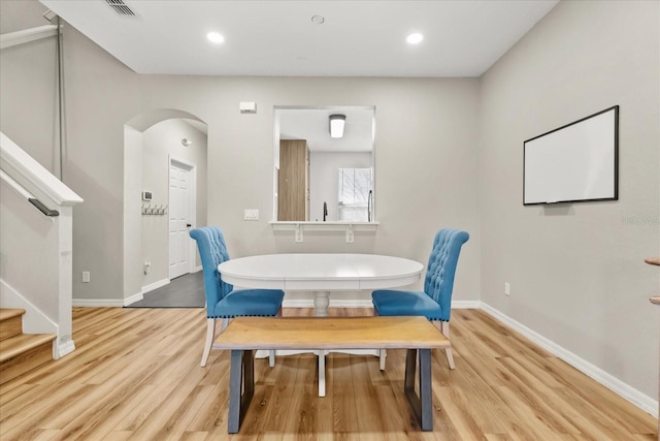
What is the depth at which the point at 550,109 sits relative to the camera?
2375 millimetres

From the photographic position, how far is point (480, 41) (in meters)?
2.80

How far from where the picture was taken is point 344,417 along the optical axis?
157cm

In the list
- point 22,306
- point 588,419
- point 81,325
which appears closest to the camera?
point 588,419

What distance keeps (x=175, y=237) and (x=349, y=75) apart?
3.80m

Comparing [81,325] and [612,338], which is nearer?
[612,338]

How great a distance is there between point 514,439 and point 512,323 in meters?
1.66

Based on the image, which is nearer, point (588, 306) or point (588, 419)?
point (588, 419)

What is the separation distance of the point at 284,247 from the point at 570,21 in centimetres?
309

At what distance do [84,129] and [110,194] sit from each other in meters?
0.77

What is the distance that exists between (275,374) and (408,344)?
1059 millimetres

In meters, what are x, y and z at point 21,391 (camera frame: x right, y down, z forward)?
(-1.78, 0.99, 1.78)

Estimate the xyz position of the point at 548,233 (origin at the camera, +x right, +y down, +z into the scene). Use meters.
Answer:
(1.69, 0.10, 2.38)

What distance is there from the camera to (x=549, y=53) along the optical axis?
7.82ft

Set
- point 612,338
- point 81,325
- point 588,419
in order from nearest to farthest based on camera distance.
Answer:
point 588,419 < point 612,338 < point 81,325

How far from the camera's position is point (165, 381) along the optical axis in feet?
6.29

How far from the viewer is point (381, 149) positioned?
11.4 ft

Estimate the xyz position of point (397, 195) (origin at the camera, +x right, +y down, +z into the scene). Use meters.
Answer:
(0.77, -0.28, 3.50)

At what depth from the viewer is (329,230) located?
3504 millimetres

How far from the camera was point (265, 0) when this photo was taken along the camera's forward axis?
90.3 inches

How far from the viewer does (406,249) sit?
3496mm

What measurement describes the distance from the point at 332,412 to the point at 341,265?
2.93 feet

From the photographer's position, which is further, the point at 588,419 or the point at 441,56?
the point at 441,56
